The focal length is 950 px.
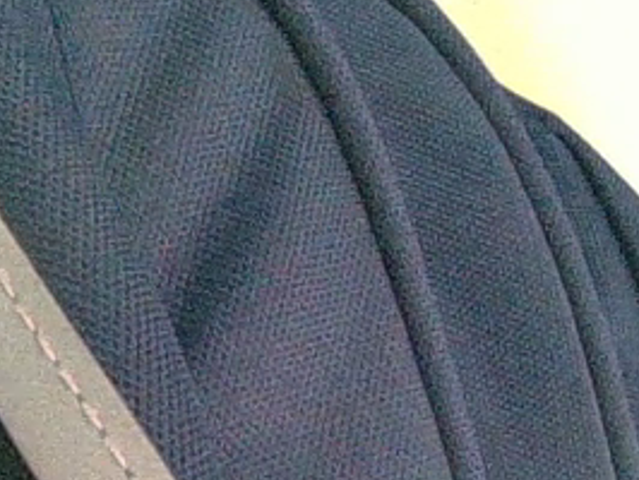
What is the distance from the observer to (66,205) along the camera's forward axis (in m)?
0.09

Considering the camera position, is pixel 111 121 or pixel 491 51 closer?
pixel 111 121

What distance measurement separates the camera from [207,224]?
10.6 centimetres

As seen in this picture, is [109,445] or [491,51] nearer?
[109,445]

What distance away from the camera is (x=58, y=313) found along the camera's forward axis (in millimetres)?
76

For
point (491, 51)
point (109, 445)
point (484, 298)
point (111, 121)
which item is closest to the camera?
point (109, 445)

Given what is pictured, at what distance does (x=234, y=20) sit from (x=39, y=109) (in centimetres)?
3.6

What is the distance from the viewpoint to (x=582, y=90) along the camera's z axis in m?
0.73

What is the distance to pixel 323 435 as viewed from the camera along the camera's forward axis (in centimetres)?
10.6

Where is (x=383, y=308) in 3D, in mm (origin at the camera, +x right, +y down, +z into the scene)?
(8, 9, 117)

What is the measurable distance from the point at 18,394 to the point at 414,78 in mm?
82

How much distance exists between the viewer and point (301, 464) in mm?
103

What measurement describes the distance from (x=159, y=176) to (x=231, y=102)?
0.01 meters

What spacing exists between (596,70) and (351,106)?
2.098 ft

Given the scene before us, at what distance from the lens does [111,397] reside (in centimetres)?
7.5

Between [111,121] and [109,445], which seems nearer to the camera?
[109,445]

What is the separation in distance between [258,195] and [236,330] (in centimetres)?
1.7

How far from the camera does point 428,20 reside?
14.2 centimetres

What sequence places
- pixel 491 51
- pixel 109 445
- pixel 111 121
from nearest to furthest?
pixel 109 445, pixel 111 121, pixel 491 51

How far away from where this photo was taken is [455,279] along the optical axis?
130mm

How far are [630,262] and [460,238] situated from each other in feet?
0.13

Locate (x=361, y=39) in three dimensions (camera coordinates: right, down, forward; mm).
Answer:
(6, -27, 136)

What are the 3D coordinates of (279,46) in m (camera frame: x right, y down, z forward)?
(-0.005, -0.024, 0.122)
